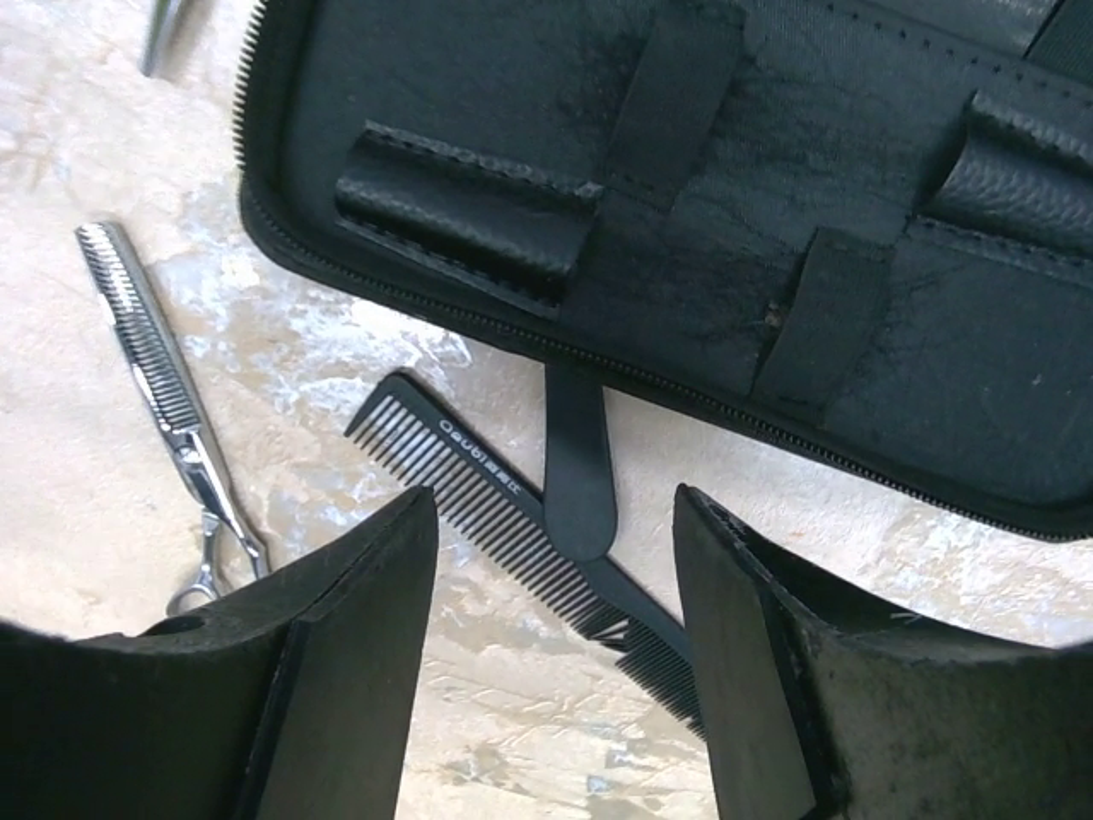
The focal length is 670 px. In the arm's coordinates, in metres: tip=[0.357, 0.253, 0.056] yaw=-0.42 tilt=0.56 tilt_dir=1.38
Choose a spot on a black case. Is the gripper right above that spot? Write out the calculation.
Black case: at (798, 221)
Going straight down, the gripper lands at: (572, 446)
Offset right in the image: about 0.051 m
Offset up in the image: about 0.059 m
Image right, in the arm's axes = (cos(yaw), sin(yaw)) = (cos(-0.42), sin(-0.42)) = (0.913, -0.408)
Image up, in the arm's axes = (-sin(yaw), cos(yaw)) = (0.408, 0.913)
Move = offset right * image right + offset up * image up = 0.051 * (0.913, -0.408) + 0.059 * (0.408, 0.913) = (0.071, 0.033) m
Goal = tip + move = (0.357, 0.253) + (0.071, 0.033) = (0.428, 0.286) m
Length of the move = sqrt(0.071^2 + 0.033^2) = 0.078 m
Lined up (within 0.02 m)? 0.078 >= 0.02, so no
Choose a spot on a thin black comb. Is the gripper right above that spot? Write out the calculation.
Thin black comb: at (403, 426)
Going straight down, the gripper lands at: (572, 446)
Offset right in the image: about -0.050 m
Offset up in the image: about 0.001 m
Image right, in the arm's axes = (cos(yaw), sin(yaw)) = (cos(-0.42), sin(-0.42)) = (0.913, -0.408)
Image up, in the arm's axes = (-sin(yaw), cos(yaw)) = (0.408, 0.913)
Move = offset right * image right + offset up * image up = -0.050 * (0.913, -0.408) + 0.001 * (0.408, 0.913) = (-0.045, 0.021) m
Goal = tip + move = (0.357, 0.253) + (-0.045, 0.021) = (0.312, 0.274) m
Length of the move = sqrt((-0.045)^2 + 0.021^2) = 0.050 m
Lined up (within 0.02 m)? 0.050 >= 0.02, so no
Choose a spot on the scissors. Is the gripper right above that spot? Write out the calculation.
Scissors: at (134, 315)
Going straight down, the gripper lands at: (572, 446)
Offset right in the image: about -0.126 m
Offset up in the image: about 0.031 m
Image right, in the arm's axes = (cos(yaw), sin(yaw)) = (cos(-0.42), sin(-0.42)) = (0.913, -0.408)
Image up, in the arm's axes = (-sin(yaw), cos(yaw)) = (0.408, 0.913)
Move = offset right * image right + offset up * image up = -0.126 * (0.913, -0.408) + 0.031 * (0.408, 0.913) = (-0.102, 0.080) m
Goal = tip + move = (0.357, 0.253) + (-0.102, 0.080) = (0.255, 0.333) m
Length of the move = sqrt((-0.102)^2 + 0.080^2) = 0.130 m
Lined up (within 0.02 m)? 0.130 >= 0.02, so no
